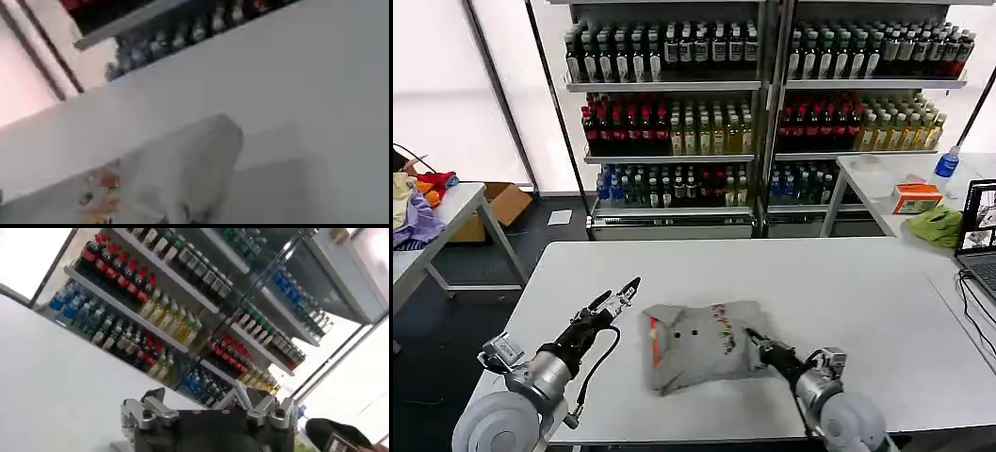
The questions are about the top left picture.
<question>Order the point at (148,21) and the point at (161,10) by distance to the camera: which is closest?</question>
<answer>point at (161,10)</answer>
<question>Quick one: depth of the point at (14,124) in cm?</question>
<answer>68.1</answer>
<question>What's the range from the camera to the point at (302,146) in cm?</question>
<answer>28.2</answer>
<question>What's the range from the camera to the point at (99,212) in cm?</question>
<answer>31.3</answer>
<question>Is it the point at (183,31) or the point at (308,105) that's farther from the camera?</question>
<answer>point at (183,31)</answer>
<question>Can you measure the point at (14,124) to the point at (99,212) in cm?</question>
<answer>43.9</answer>
